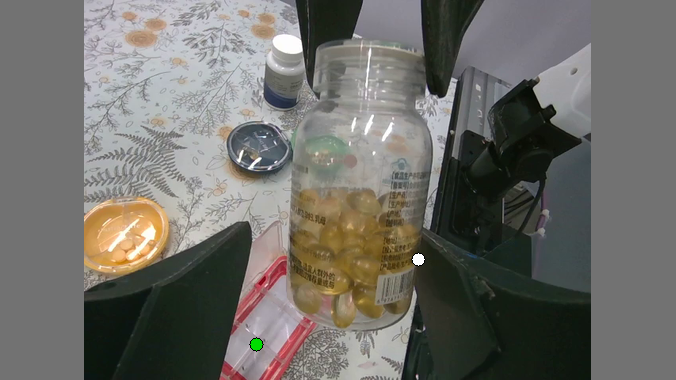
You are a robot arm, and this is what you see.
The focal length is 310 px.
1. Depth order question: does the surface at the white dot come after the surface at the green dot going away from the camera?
No.
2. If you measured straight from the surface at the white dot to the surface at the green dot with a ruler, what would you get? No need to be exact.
roughly 206 mm
